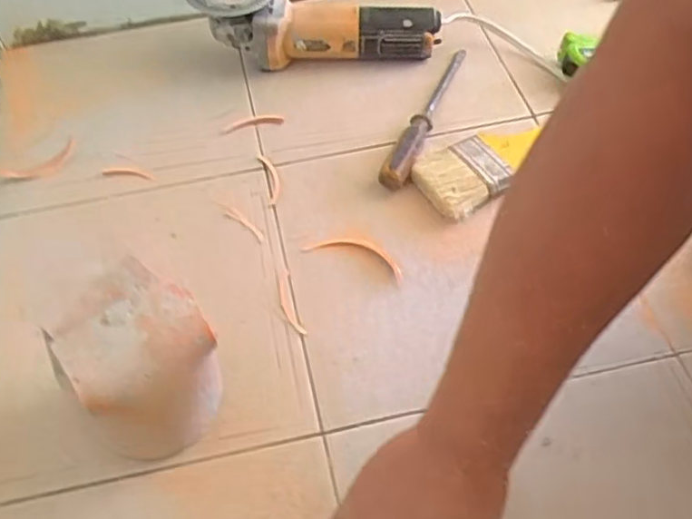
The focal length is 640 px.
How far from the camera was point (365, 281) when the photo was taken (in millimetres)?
585

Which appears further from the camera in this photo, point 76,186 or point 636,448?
point 76,186

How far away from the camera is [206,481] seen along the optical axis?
47.8 cm

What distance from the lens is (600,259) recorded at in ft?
0.97

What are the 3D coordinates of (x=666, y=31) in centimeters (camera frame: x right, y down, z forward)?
(11.9, -8.5, 24.2)

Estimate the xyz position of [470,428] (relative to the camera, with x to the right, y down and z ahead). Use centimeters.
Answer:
(6.8, 9.3, 35.2)

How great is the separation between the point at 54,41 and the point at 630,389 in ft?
2.39

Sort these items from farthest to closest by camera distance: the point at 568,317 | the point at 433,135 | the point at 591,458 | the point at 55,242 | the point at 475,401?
the point at 433,135
the point at 55,242
the point at 591,458
the point at 475,401
the point at 568,317

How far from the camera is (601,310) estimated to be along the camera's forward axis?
0.31 meters

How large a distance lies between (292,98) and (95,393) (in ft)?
1.39

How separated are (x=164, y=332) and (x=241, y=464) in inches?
5.33

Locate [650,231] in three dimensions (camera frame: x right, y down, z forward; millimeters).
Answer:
(135, -12, 288)

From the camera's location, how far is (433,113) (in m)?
0.69

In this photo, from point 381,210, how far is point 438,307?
119mm

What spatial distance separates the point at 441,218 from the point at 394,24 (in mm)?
235

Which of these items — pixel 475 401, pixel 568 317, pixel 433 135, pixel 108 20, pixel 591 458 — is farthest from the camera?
pixel 108 20

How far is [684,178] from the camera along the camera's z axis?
275mm

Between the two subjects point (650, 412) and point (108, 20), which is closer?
point (650, 412)

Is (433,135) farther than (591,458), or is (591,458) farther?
(433,135)

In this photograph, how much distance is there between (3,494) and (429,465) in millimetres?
329

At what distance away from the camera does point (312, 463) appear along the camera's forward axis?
19.33 inches

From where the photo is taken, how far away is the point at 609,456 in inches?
20.16

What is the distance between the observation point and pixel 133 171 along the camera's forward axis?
2.142 ft
